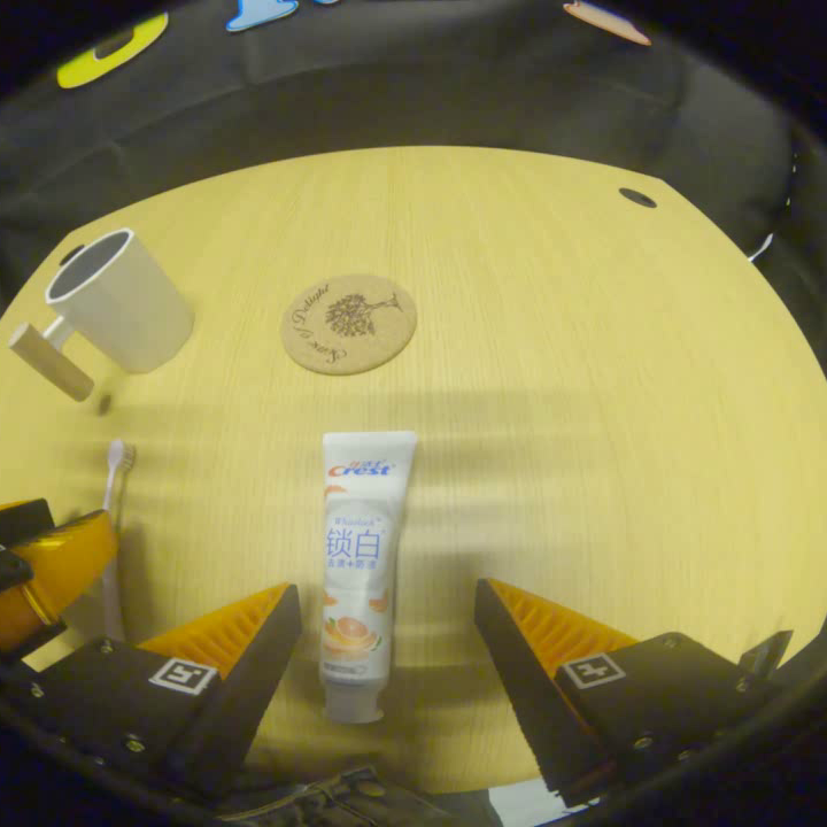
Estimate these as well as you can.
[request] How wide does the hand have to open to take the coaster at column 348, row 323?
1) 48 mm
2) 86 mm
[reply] 2
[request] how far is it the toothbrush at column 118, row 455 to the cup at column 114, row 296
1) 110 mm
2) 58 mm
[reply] 1
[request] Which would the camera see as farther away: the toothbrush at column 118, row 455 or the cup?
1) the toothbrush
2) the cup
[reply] 1
